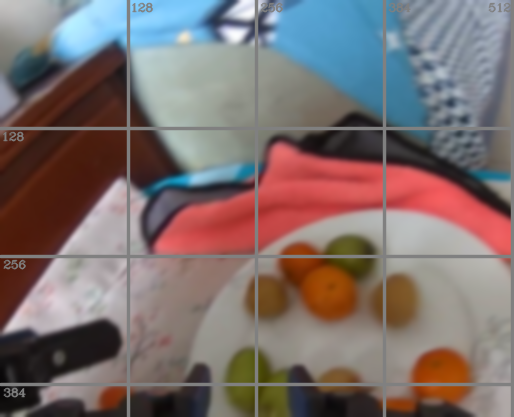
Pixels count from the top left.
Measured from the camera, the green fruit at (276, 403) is nineteen centimetres away.
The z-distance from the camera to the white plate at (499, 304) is nineteen centimetres.
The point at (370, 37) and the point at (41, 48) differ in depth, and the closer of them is the point at (370, 37).
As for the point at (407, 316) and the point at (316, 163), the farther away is the point at (316, 163).
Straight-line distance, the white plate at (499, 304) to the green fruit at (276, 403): thirteen centimetres.
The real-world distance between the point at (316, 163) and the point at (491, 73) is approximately fifty-seven centimetres.
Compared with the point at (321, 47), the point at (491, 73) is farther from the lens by thirty-four centimetres.
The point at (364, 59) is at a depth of thirty-one centimetres.
